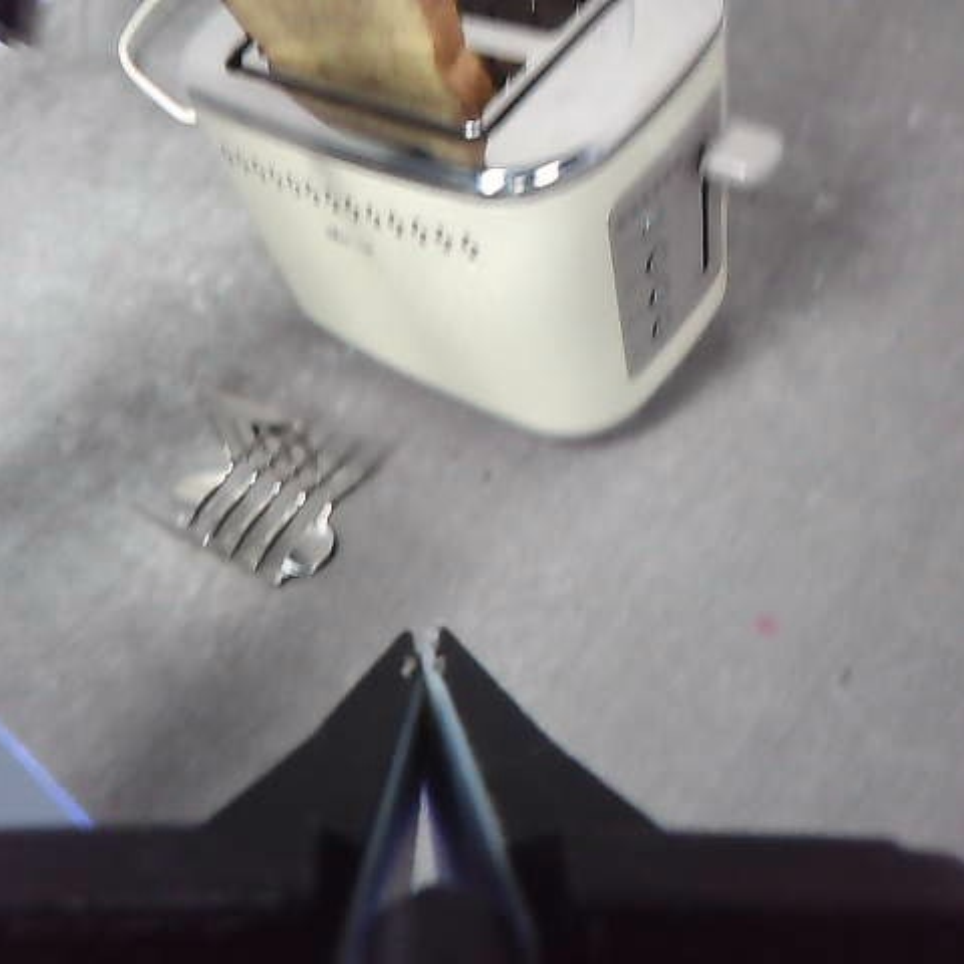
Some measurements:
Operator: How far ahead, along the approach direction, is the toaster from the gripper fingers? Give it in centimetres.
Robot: 26.3
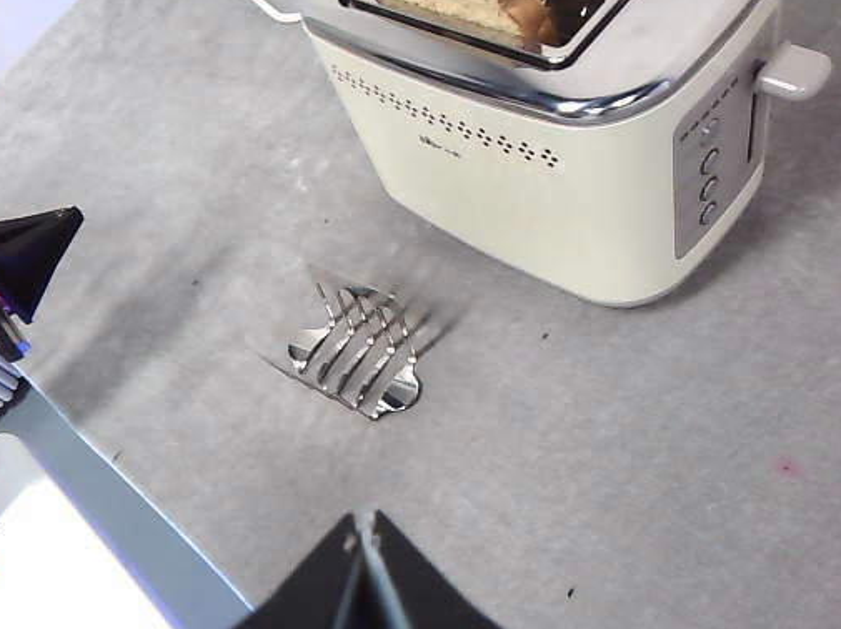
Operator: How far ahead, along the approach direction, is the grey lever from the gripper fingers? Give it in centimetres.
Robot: 27.4
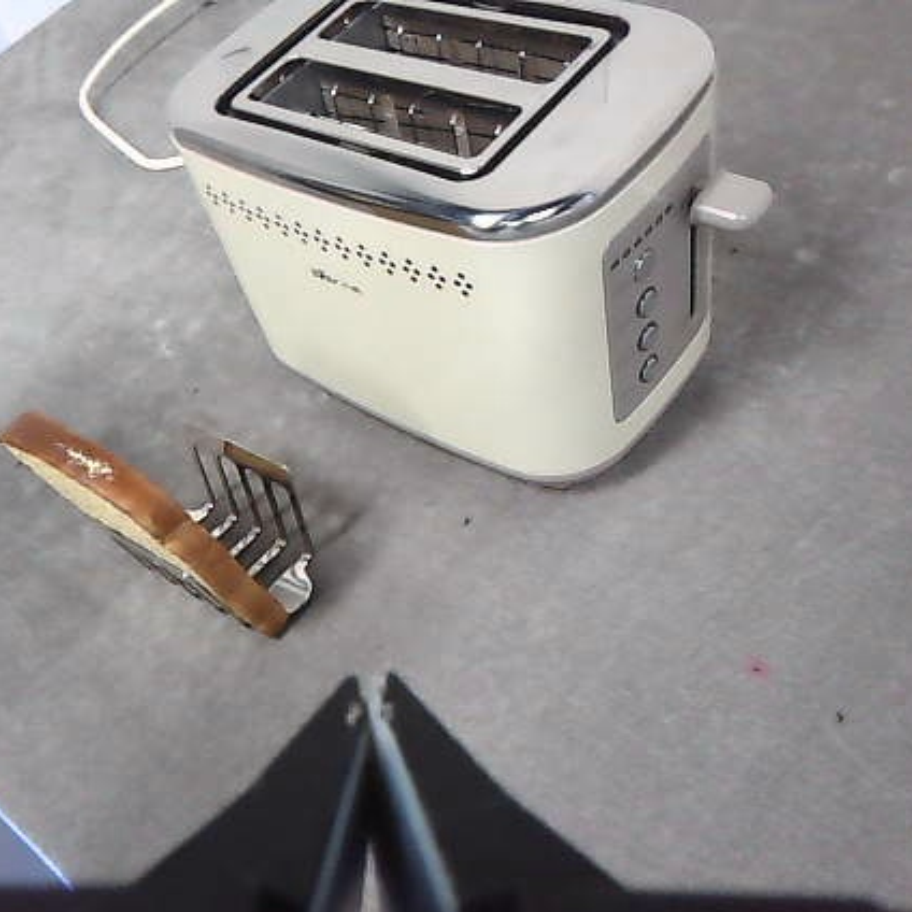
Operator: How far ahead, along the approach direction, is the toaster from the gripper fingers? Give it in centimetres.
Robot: 28.2
